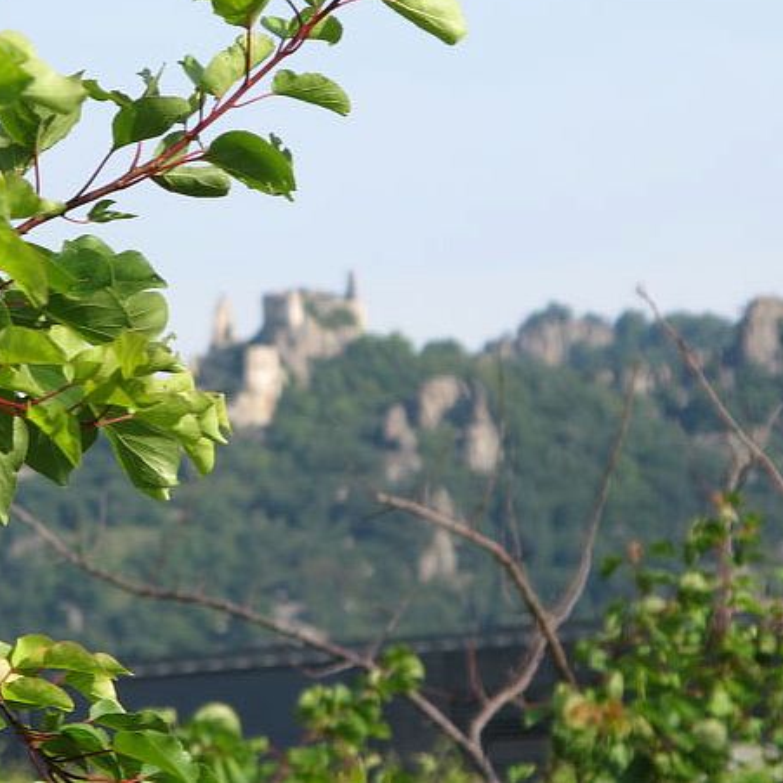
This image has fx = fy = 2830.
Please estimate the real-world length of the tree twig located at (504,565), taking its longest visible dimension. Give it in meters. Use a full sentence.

The true length of the tree twig located at (504,565), not its pixel size, is 0.30 m.

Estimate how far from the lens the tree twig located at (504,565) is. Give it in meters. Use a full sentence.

Looking through the camera, the tree twig located at (504,565) is about 3.20 m away.

